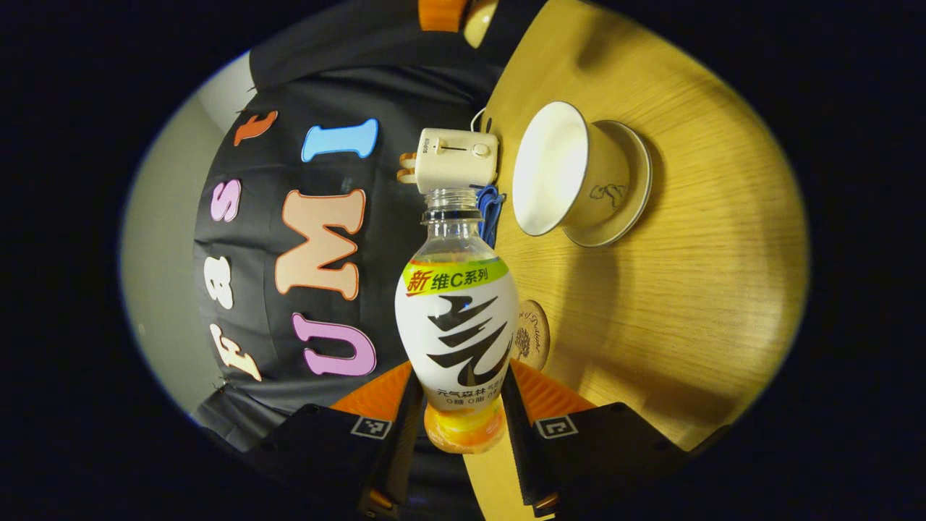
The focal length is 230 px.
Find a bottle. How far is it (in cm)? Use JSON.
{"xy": [454, 290], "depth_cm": 9.0}
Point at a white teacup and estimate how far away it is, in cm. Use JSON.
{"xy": [587, 190], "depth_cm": 7.7}
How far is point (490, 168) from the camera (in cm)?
39.0
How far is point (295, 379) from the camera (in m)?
0.59
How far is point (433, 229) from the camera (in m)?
0.11
